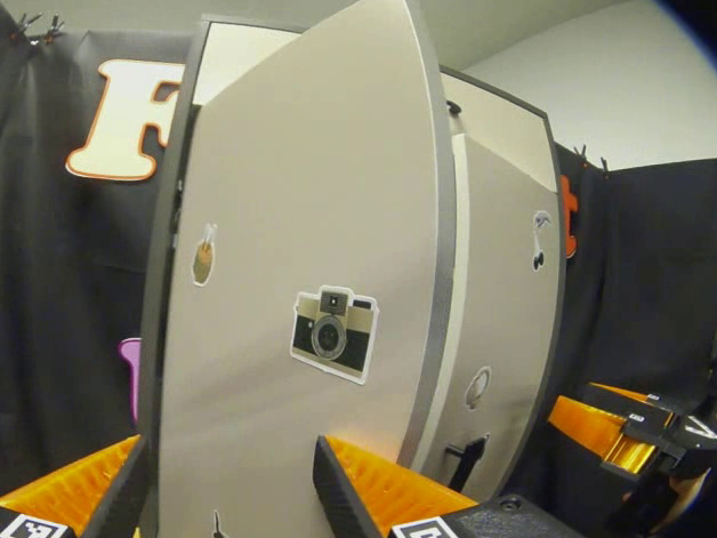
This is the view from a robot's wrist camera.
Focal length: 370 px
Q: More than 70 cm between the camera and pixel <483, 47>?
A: Yep.
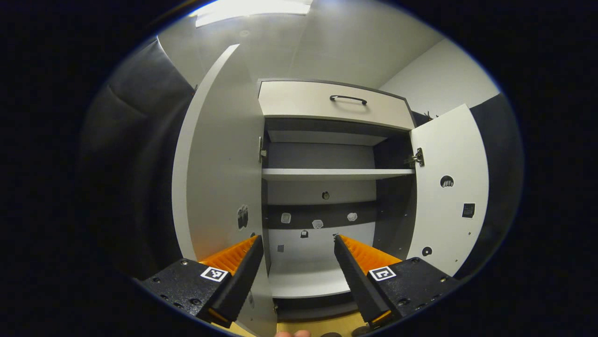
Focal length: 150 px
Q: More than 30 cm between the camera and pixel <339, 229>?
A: Yep.
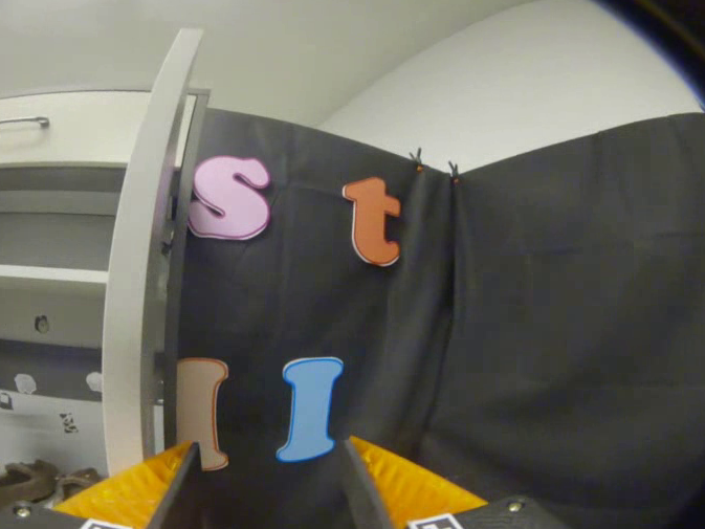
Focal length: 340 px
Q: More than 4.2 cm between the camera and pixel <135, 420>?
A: Yep.
